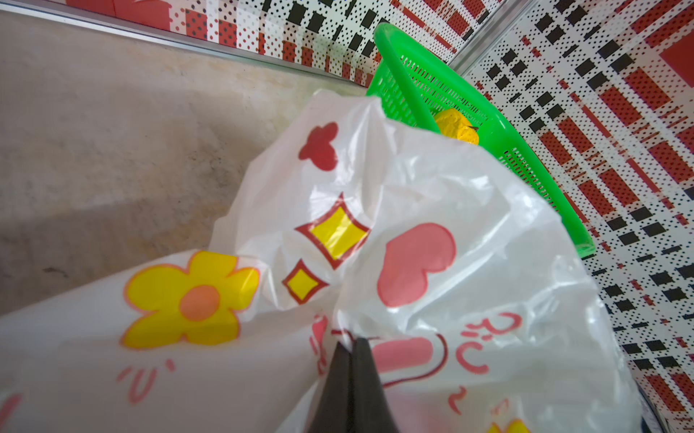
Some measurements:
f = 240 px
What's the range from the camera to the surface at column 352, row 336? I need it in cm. 9 centimetres.
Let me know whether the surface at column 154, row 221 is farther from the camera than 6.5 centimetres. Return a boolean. True
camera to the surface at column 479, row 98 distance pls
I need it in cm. 39 centimetres.
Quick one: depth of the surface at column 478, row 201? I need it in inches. 3 inches.
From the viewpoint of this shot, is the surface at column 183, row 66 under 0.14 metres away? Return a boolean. False
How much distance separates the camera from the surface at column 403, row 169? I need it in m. 0.08 metres.
